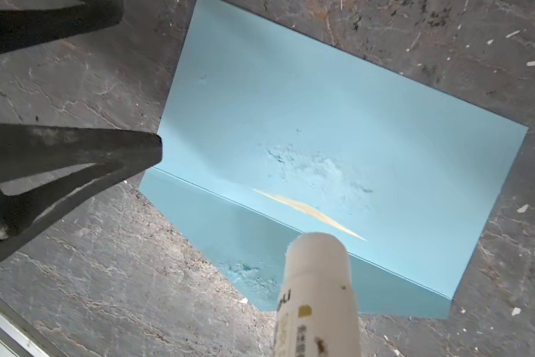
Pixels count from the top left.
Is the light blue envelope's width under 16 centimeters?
No
